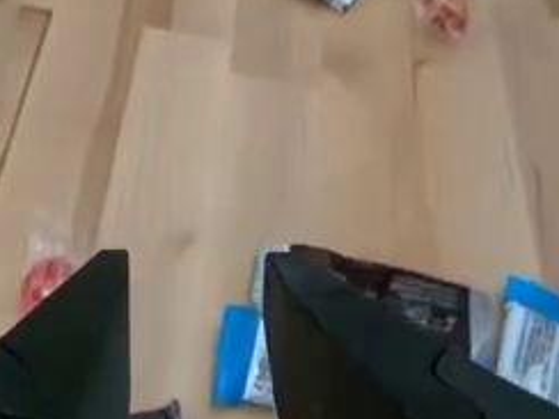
The spot at x=360, y=143 appears at a camera distance of 33.8 centimetres.
As the crow flies, the spot at x=360, y=143 to the spot at x=544, y=330 is 10.3 centimetres.
The z-distance from the camera to the spot at x=223, y=12 is 36.2 centimetres.
The spot at x=544, y=330 is at a depth of 29.8 centimetres.
The real-world distance between the spot at x=376, y=140 and the spot at x=37, y=140 is approximately 14.8 centimetres.
In camera coordinates, the spot at x=422, y=250 has a depth of 31.5 centimetres.
In this image, the depth of the spot at x=37, y=140 is roughly 29.6 centimetres.
The spot at x=376, y=140 appears at a camera distance of 34.1 centimetres.
